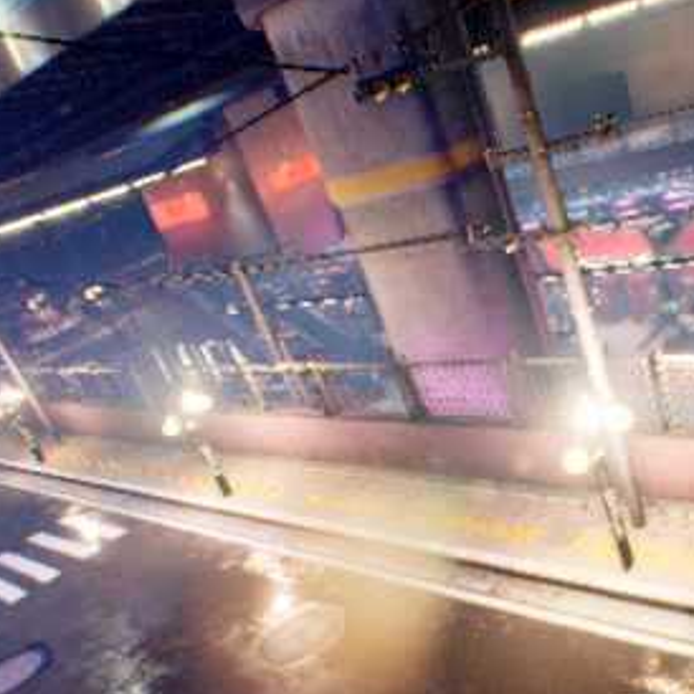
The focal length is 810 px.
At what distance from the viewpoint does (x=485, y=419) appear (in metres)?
12.8

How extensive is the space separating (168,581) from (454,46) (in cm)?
1038

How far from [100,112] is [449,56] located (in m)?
17.7

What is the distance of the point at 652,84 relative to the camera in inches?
2136

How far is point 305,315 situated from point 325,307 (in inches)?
53.2

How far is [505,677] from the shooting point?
8968 mm

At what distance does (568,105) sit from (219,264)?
28.7 meters

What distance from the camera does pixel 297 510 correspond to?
15.5 m

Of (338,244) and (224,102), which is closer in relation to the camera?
(224,102)

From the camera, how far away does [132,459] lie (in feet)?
74.7

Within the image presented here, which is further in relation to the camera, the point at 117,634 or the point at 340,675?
the point at 117,634

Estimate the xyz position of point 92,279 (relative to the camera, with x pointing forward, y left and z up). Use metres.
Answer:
(84.30, 22.91, 5.41)

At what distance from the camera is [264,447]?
1888 cm

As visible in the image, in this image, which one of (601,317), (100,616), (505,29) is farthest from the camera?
(601,317)

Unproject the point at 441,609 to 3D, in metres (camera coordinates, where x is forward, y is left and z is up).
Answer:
(10.85, -1.31, -3.66)

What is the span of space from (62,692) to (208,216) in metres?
41.8

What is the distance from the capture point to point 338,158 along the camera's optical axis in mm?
15311

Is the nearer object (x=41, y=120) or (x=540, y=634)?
(x=540, y=634)

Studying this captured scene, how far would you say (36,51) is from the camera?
2308 cm

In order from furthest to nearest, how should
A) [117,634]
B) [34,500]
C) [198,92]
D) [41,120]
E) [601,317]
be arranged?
[601,317], [41,120], [198,92], [34,500], [117,634]

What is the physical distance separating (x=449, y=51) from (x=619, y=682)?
9.97m

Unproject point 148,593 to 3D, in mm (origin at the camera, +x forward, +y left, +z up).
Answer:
(15046, 3496, -4529)

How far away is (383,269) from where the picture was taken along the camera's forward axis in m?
15.8
